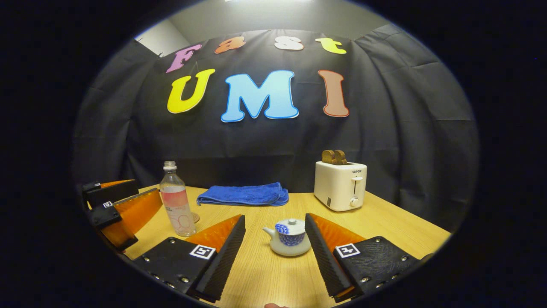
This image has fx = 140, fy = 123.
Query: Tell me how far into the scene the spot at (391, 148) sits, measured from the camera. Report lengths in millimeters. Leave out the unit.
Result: 515
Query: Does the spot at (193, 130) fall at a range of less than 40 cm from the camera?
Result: no
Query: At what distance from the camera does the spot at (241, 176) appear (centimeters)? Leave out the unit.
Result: 61.1
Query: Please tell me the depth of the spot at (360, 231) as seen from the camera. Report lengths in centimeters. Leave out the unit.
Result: 24.3
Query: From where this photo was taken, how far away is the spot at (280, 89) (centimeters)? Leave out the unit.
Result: 58.2
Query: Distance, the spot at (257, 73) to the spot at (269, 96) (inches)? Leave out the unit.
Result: 7.1
